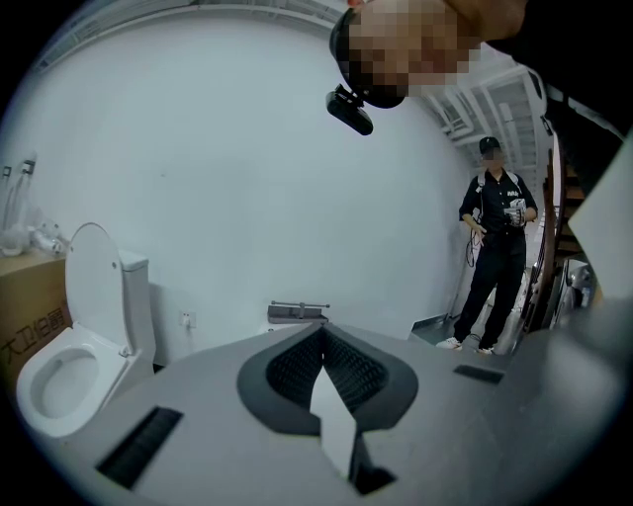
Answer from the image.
How far does the camera sit from the point at (x=316, y=275)?
Answer: It's roughly 74.0 centimetres from the lens.
From where the camera stands, is the point at (x=353, y=134) or the point at (x=438, y=342) closer?
Answer: It's the point at (x=353, y=134).
At what distance from the camera does the point at (x=415, y=172) appear?
Answer: It's 98.3 centimetres away.
How far off is the point at (x=379, y=120) from whoever took this picture?
Answer: Around 81.3 centimetres.
How far does the point at (x=295, y=294) sit from the point at (x=353, y=134)?
Answer: It's about 95.9 centimetres.
Depth of the point at (x=402, y=300) from the viewer?
Answer: Estimated at 102.5 centimetres.
Estimate the camera's range to the point at (x=295, y=294).
Answer: 70.6 centimetres from the camera.
